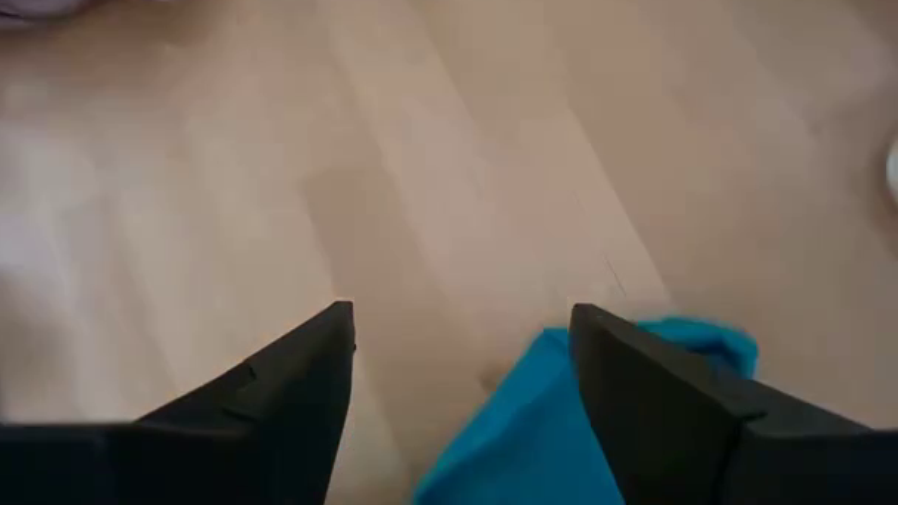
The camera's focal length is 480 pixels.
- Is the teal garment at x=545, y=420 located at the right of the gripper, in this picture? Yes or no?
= yes
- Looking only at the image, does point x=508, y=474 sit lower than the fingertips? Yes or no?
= yes
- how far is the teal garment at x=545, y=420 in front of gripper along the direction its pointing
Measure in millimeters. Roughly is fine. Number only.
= 76
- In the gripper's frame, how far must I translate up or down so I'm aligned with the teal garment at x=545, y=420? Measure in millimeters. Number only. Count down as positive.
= 91
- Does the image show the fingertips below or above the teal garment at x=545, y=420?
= above
